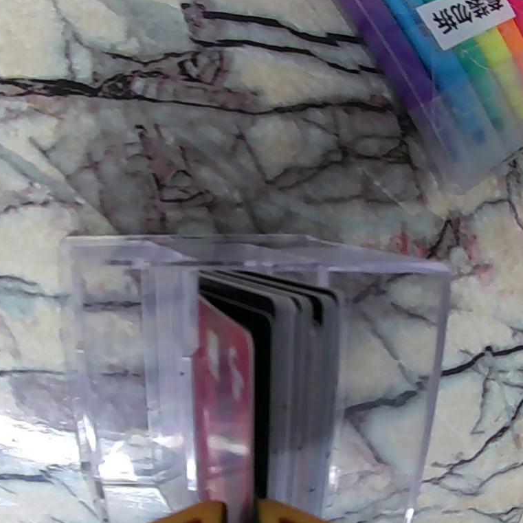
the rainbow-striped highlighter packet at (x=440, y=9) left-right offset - 0.076 m to the right
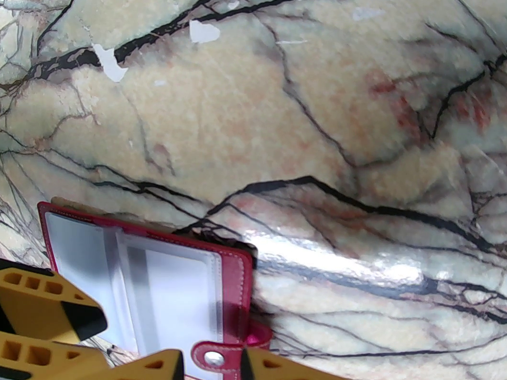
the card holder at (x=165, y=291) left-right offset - 0.029 m to the left
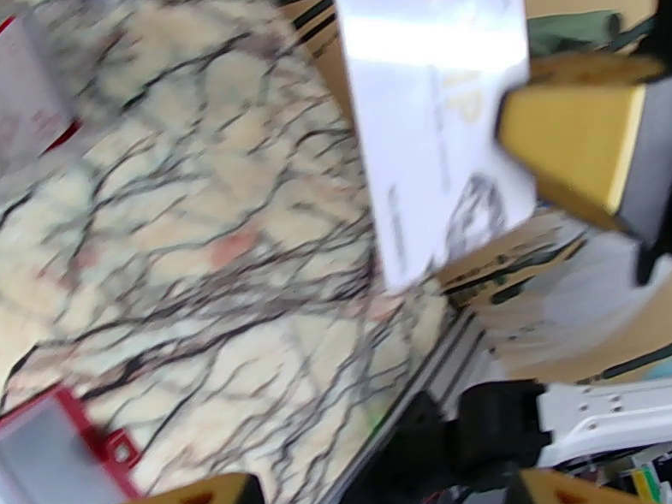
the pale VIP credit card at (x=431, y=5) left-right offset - 0.019 m to the right
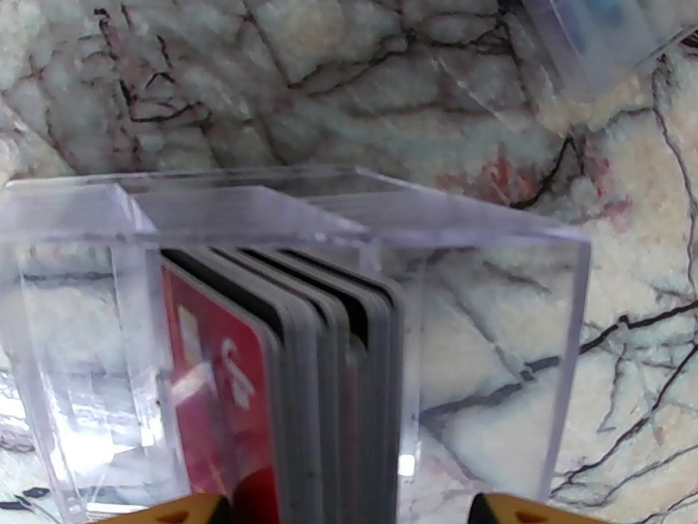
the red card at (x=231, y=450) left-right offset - 0.023 m to the left
